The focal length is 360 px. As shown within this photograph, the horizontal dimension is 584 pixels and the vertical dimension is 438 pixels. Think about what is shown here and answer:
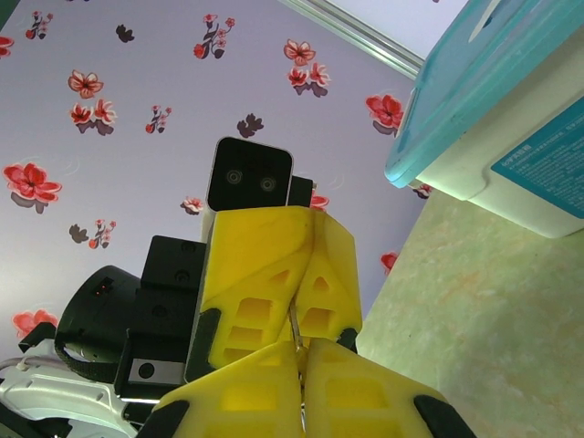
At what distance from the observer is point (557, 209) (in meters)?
0.311

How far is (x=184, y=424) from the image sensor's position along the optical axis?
0.057 metres

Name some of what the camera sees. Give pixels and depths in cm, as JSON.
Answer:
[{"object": "padlock", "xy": [298, 357], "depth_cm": 8.0}, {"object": "thin silvery shackle", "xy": [297, 323], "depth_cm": 10.2}]

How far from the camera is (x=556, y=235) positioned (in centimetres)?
34.1

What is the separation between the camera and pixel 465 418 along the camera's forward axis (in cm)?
34.0

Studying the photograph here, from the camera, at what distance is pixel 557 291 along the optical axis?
0.318 m

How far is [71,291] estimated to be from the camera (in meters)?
0.718

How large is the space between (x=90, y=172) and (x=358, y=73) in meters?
0.616

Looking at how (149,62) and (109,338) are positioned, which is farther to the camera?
(149,62)

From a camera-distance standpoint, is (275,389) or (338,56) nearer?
(275,389)

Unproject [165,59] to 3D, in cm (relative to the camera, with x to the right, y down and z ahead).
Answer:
(-27.9, -34.6, 76.2)

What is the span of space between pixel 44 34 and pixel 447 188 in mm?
868

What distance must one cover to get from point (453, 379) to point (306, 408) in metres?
0.389

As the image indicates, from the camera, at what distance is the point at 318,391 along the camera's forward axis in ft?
0.220

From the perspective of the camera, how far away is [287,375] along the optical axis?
0.235ft

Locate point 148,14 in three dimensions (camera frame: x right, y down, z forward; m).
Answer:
(-0.318, -0.447, 0.764)

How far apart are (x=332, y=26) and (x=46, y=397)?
813mm

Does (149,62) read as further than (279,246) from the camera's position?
Yes
